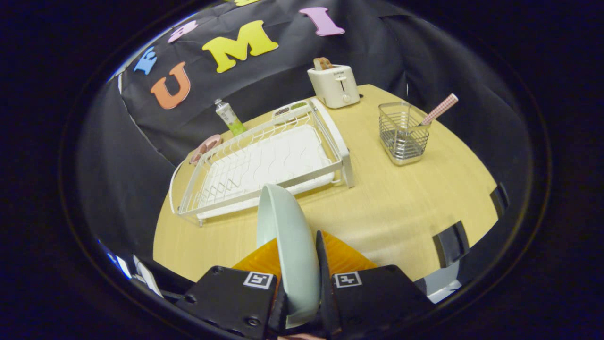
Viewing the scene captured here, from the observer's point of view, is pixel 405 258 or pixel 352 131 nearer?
pixel 405 258

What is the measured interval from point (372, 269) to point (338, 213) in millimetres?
161

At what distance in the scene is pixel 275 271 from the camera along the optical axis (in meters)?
0.077

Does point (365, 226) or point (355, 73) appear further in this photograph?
point (355, 73)

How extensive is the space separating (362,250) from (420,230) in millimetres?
92

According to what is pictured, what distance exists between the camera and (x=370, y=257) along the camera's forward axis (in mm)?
160

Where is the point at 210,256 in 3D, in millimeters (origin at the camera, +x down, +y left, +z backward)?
(205, 209, -233)

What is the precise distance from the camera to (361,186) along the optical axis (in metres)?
0.246

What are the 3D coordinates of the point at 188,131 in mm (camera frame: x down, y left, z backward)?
(-313, 733, -696)

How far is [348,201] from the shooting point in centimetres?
23.4

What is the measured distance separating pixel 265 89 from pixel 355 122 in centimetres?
52.8

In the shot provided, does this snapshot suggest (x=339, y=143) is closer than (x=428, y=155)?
Yes

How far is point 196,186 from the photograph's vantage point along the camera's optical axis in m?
0.444

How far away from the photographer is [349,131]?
0.373m

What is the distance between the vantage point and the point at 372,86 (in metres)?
0.572

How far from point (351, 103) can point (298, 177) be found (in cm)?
40.7

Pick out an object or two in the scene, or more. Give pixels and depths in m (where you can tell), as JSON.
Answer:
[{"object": "table", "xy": [401, 212], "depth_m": 0.187}, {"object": "plate", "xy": [288, 235]}, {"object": "basket", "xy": [403, 133], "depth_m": 0.207}, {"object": "pink dish", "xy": [206, 147], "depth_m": 0.648}]

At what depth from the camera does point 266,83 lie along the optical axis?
0.607 meters
